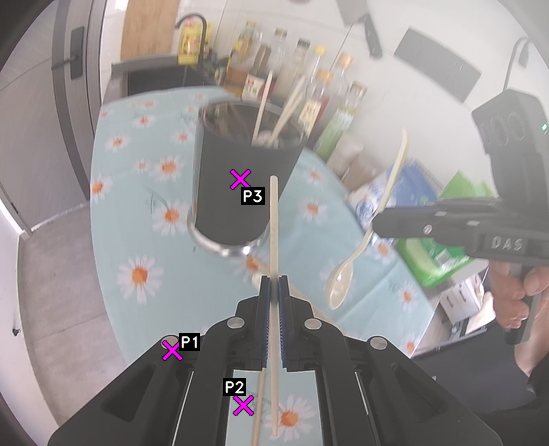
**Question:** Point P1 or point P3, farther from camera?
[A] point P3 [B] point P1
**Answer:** A

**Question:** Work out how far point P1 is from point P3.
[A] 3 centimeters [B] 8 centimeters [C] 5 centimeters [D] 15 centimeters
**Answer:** D

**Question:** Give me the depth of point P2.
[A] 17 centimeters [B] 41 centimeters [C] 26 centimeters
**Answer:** A

